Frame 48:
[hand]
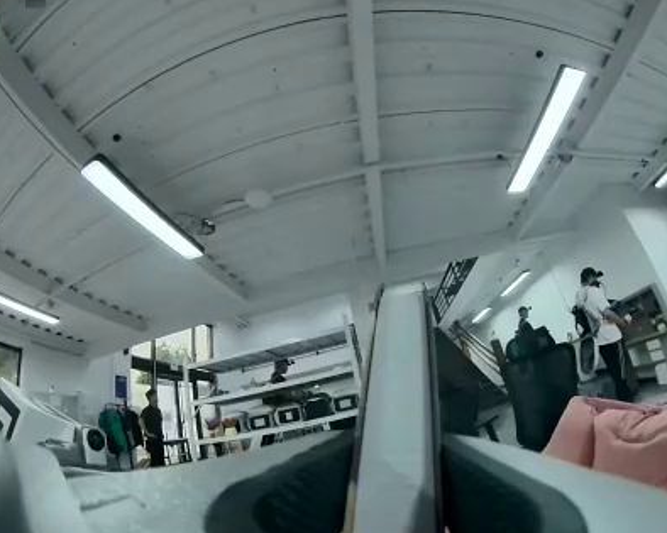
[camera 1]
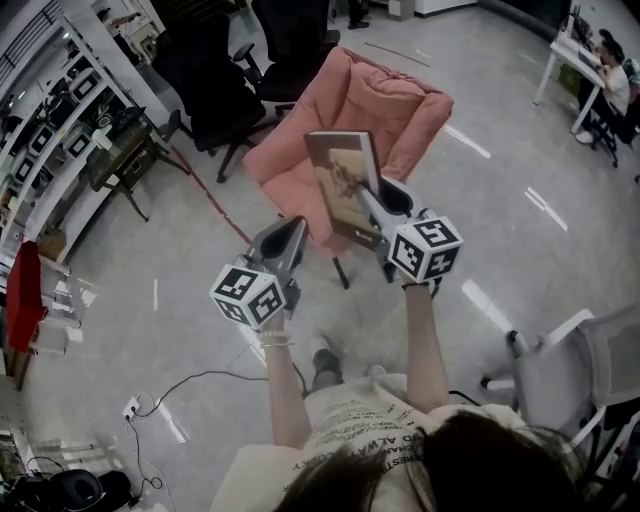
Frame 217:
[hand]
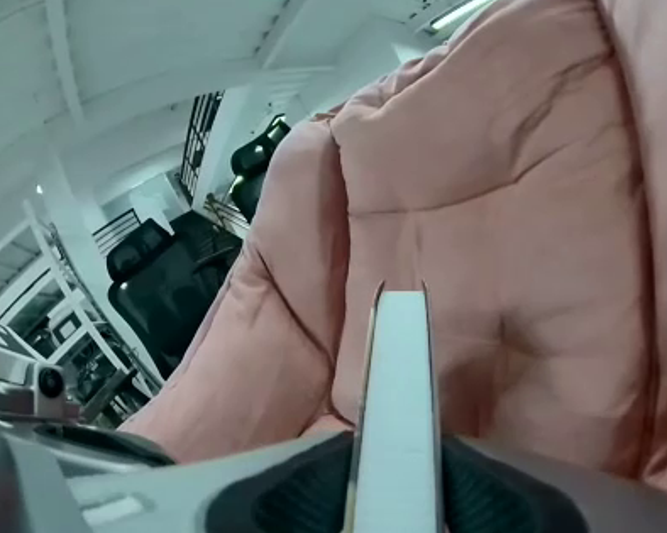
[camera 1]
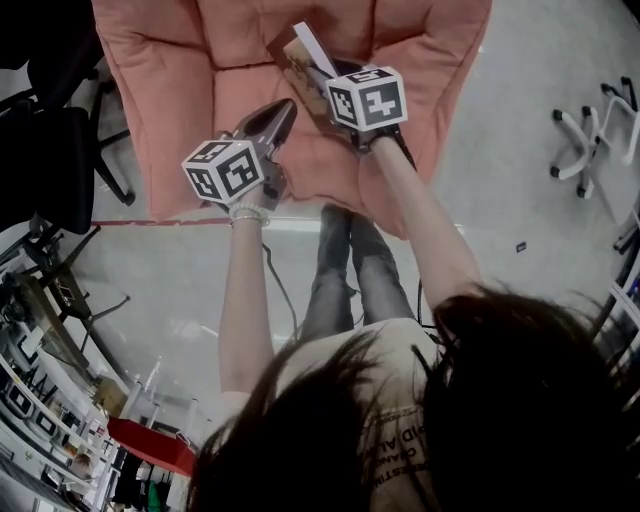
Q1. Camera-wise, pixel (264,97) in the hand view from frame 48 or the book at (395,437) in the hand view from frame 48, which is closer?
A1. the book at (395,437) in the hand view from frame 48

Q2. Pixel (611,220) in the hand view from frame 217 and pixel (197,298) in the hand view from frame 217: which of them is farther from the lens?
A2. pixel (197,298) in the hand view from frame 217

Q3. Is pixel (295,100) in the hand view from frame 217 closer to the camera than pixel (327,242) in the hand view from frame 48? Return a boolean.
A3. false

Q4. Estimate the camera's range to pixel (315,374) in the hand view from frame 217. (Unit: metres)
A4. 0.36 m

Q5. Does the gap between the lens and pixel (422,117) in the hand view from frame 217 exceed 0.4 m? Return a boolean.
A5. false

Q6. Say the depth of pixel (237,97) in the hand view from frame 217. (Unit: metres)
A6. 3.66 m

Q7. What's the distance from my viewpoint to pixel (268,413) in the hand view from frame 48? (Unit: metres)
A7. 2.52 m

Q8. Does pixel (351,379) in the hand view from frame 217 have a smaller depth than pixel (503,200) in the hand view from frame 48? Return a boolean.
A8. true

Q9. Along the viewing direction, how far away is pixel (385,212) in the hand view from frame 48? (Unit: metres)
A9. 2.88 m

